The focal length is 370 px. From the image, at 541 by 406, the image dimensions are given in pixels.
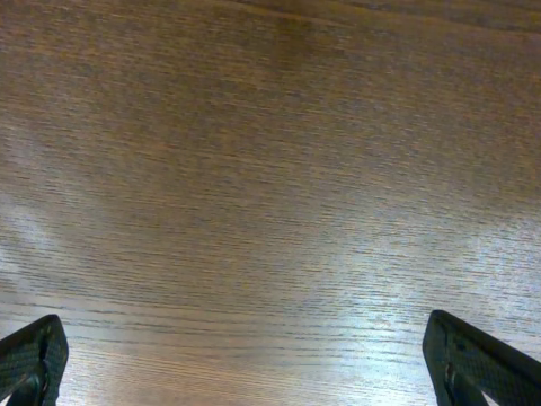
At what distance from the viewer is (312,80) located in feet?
0.451

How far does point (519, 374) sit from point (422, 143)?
0.326 feet

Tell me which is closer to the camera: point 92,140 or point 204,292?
point 92,140

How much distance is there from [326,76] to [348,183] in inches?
1.76

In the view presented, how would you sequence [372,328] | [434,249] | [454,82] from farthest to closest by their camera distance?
[372,328]
[434,249]
[454,82]

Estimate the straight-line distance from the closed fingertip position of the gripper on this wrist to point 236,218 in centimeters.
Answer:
7.3

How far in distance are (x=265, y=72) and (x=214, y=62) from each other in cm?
1.9

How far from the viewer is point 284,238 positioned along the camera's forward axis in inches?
6.59

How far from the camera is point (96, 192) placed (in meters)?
0.155

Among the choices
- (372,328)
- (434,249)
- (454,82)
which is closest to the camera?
(454,82)

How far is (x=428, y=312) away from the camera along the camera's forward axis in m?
0.188

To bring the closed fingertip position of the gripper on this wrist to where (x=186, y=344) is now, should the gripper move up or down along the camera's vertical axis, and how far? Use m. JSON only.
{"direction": "down", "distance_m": 0.043}

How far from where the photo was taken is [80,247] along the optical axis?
0.549 feet

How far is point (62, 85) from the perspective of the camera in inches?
5.31

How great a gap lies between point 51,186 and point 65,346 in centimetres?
8.6

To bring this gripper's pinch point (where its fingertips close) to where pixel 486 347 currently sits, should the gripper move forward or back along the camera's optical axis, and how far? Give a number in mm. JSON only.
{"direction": "back", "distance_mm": 18}

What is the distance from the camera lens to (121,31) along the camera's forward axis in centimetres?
12.7

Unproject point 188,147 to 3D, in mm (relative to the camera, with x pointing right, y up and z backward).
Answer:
(-33, 23, -147)

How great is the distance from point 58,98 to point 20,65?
0.017 m

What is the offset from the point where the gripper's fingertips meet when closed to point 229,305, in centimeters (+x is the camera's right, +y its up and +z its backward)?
(-1.4, -1.8, -8.9)

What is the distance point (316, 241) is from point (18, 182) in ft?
0.440

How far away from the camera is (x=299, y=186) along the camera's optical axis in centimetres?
15.6

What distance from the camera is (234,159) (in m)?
0.150

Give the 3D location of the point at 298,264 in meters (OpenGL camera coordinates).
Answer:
(0.013, -0.029, -0.174)

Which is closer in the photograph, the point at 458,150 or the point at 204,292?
the point at 458,150

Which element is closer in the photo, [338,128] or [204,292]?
[338,128]

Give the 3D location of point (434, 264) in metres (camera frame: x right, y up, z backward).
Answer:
(0.076, -0.029, -0.176)
